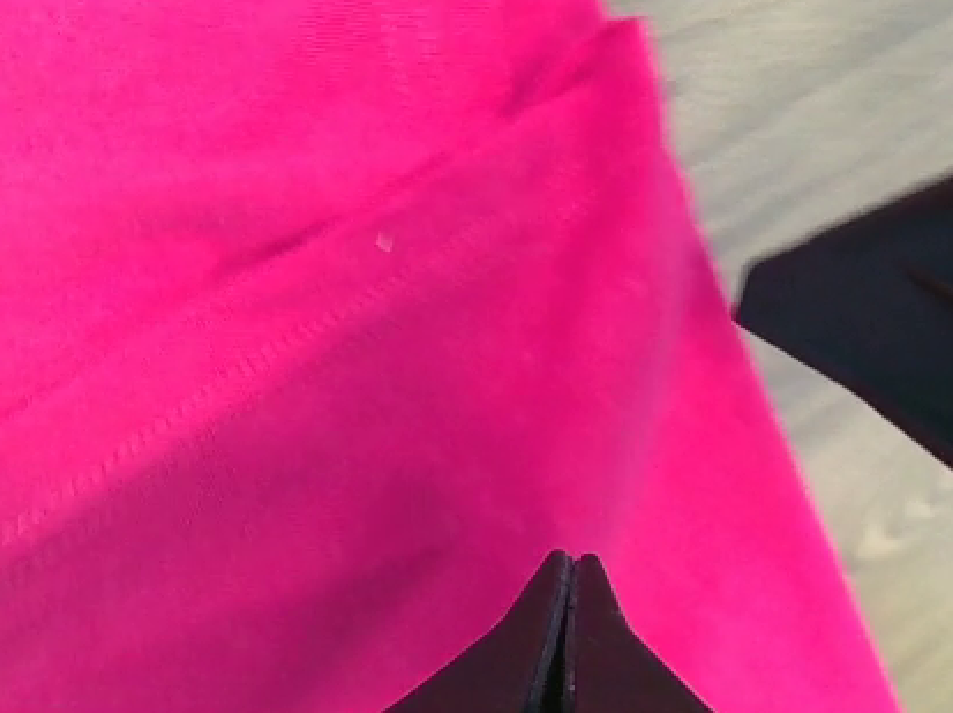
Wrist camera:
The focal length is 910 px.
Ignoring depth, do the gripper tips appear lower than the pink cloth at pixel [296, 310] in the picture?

yes

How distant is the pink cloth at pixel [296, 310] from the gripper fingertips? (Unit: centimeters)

5.9 cm

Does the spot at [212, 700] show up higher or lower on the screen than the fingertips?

lower

